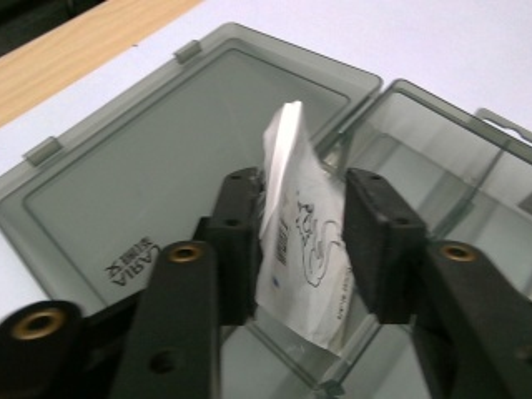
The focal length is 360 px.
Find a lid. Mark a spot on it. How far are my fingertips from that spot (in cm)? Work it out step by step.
Where the fingertips would meet: pixel (311, 206), depth: about 11.2 cm
Lid: pixel (107, 195), depth: about 20.2 cm
Forward = object depth - fingertip depth = 20.2 - 11.2 = 9.0 cm
Right of the fingertips: about -10.7 cm
Down from the fingertips: about -0.4 cm
Distance = sqrt(forward^2 + right^2 + down^2) = sqrt(9.0^2 + (-10.7)^2 + (-0.4)^2) = 14.0 cm
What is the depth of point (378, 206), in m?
0.086
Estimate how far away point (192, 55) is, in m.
0.257
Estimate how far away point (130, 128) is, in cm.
22.4
